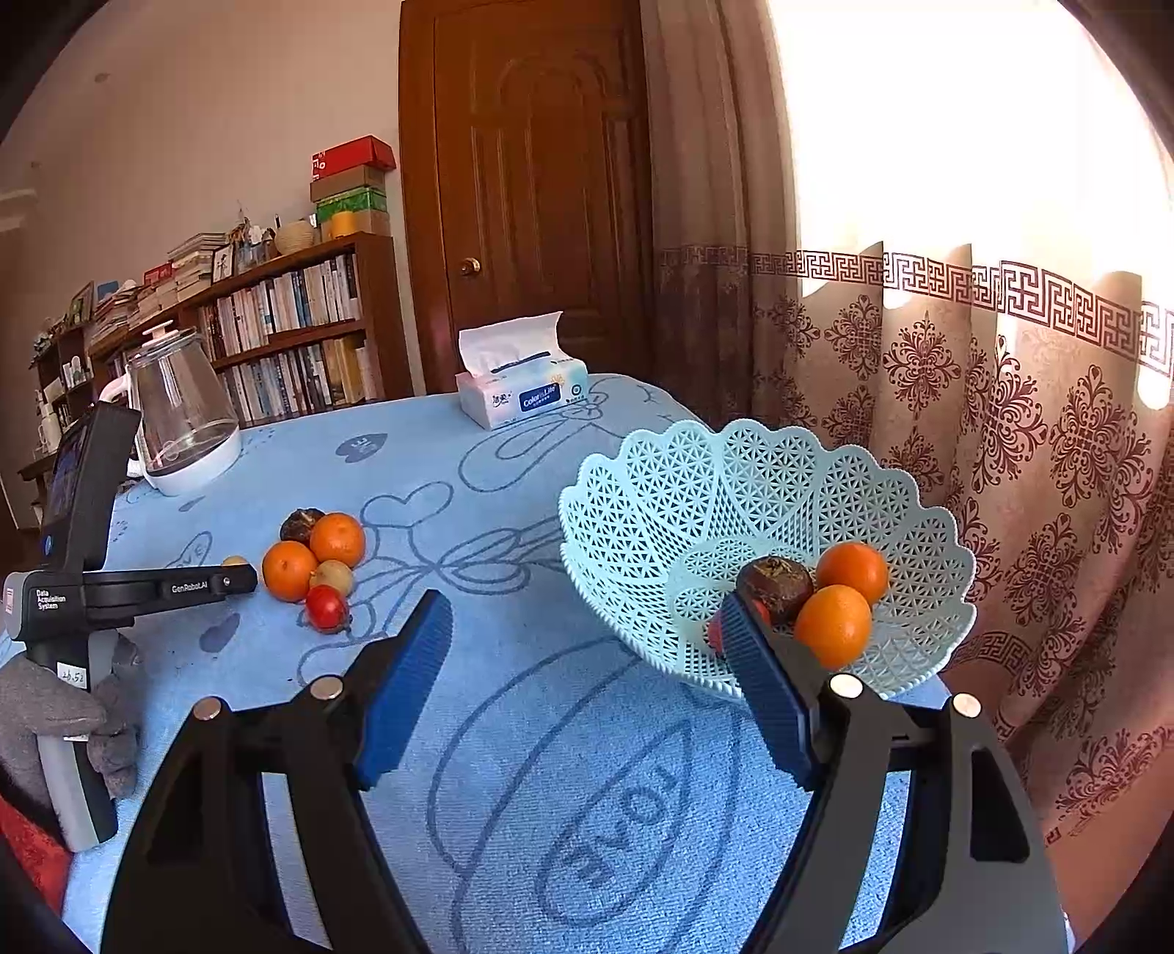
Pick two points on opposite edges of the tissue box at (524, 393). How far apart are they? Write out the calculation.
Physical size ≈ 5.9 cm
Edges: (518, 363), (530, 416)
Size in pixels = √((530 − 518)² + (416 − 363)²) = 54 px
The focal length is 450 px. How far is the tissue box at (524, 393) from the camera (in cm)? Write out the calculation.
Depth = focal length × physical size ÷ size in pixels = 450 × 5.9 ÷ 54 = 49.2 cm
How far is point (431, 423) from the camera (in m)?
0.491
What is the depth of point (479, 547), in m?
0.285
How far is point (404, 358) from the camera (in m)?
1.373
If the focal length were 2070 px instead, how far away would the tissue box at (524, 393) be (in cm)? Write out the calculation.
Depth = focal length × physical size ÷ size in pixels = 2070 × 5.9 ÷ 54 = 226.2 cm
